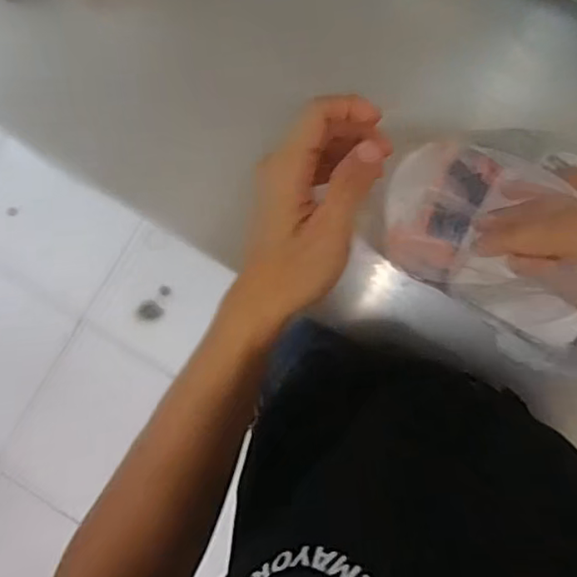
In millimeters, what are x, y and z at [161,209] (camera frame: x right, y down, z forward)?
(-138, -92, 596)

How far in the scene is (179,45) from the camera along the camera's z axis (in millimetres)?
546

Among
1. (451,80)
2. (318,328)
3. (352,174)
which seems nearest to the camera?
(352,174)

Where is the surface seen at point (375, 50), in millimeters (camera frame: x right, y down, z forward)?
(98, -268, 576)

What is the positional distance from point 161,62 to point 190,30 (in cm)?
4.7

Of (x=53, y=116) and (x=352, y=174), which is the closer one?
(x=352, y=174)

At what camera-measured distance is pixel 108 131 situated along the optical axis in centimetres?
54.5

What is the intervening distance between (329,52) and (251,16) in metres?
0.097

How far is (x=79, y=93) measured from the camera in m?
0.521

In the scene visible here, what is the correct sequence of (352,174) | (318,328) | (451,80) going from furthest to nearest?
(451,80) → (318,328) → (352,174)

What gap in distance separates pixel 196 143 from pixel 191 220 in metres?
0.085

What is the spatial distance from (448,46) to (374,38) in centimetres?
8.0

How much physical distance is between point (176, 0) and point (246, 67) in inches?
4.13

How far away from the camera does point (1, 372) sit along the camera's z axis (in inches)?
74.31

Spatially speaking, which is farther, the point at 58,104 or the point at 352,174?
the point at 58,104

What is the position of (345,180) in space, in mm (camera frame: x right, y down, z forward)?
(29, -57, 274)

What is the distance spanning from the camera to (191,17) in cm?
53.7

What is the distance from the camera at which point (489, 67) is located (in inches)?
21.42

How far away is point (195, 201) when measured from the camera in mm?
612

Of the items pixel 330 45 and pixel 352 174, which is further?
pixel 330 45

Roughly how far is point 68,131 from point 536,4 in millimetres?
478

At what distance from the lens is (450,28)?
0.540 m

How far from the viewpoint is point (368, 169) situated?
0.906 feet
